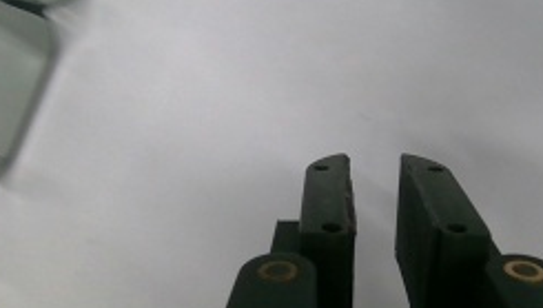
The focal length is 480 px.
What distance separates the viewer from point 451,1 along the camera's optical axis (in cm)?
12.1

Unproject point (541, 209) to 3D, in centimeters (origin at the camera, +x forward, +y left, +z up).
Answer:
(11.9, -7.2, -1.5)

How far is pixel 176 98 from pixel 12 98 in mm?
51

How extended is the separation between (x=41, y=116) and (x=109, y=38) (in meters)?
0.032

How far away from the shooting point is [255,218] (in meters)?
0.139

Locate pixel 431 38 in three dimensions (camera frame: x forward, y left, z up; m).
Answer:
(0.123, -0.042, 0.030)

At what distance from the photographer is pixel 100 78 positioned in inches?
5.79

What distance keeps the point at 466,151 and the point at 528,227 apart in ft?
0.087

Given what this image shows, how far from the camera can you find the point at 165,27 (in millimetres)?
141

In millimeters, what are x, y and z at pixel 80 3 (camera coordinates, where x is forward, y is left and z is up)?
(146, 53, 42)

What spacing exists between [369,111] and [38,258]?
111mm

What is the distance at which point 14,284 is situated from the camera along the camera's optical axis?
161 mm

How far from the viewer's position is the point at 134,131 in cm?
14.6

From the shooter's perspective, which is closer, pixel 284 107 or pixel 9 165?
pixel 284 107

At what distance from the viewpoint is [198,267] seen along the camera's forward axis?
0.145m

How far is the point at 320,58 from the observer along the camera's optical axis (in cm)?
13.1

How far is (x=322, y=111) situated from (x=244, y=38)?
29 mm

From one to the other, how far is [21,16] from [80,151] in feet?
0.138

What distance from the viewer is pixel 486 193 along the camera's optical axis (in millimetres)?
123

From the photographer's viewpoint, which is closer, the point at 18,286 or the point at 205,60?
the point at 205,60

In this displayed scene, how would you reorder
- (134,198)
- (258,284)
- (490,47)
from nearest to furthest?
(258,284), (490,47), (134,198)

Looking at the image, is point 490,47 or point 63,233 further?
point 63,233

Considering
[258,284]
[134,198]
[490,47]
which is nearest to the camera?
[258,284]
